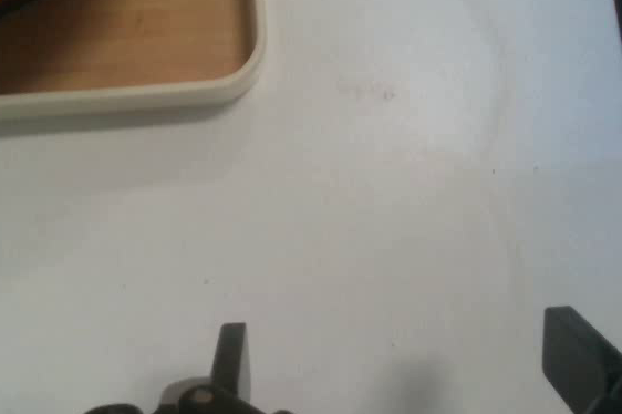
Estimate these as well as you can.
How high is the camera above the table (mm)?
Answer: 243 millimetres
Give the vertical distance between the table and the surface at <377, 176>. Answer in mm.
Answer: 0 millimetres
